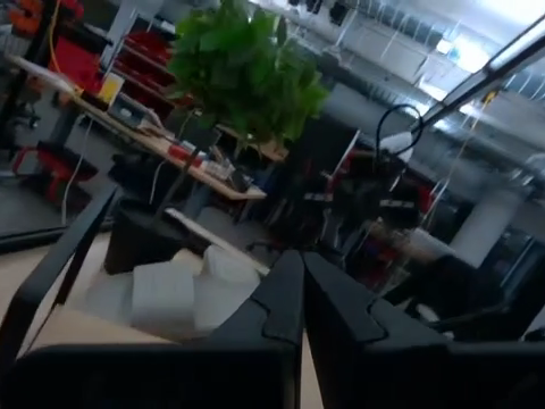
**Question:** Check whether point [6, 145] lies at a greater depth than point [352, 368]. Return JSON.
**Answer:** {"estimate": true}

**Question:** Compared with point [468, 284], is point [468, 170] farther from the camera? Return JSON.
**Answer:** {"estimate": true}

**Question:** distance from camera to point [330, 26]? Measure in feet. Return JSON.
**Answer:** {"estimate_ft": 16}

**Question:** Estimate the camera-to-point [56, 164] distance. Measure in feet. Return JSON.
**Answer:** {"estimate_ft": 9}

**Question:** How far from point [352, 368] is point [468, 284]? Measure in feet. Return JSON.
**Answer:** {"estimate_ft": 8}

